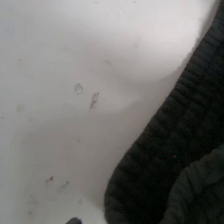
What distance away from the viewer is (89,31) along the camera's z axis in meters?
0.141

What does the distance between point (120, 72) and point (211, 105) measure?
6.4 cm

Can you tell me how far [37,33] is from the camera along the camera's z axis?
136 mm

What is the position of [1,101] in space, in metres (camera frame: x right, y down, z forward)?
(-0.051, -0.005, 0.129)

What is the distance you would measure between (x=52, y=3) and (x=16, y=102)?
0.057 m

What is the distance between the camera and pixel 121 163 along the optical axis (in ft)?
0.420

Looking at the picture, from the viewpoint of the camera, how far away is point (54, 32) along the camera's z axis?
0.450 ft

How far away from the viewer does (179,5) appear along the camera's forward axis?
15.4 centimetres

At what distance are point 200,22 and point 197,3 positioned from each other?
0.051ft

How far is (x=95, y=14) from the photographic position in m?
0.142

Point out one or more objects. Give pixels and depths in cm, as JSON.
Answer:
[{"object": "ribbed waistband", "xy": [203, 124], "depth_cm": 13.2}]

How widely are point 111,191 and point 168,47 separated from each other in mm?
95

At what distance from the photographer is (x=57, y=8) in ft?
0.456

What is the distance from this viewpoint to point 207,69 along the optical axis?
138mm

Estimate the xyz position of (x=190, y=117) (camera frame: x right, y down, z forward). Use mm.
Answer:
(50, 3, 132)
